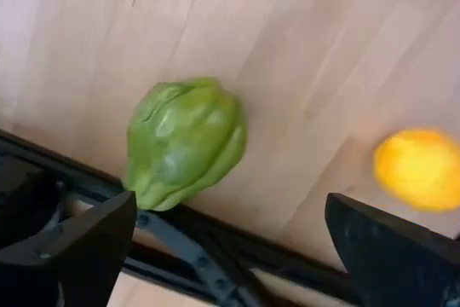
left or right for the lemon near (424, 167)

right

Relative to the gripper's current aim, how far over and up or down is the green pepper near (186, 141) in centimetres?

left by 1.6cm and up by 1.0cm

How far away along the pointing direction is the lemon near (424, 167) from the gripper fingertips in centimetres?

around 6.5cm

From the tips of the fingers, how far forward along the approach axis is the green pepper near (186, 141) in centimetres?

around 5.5cm

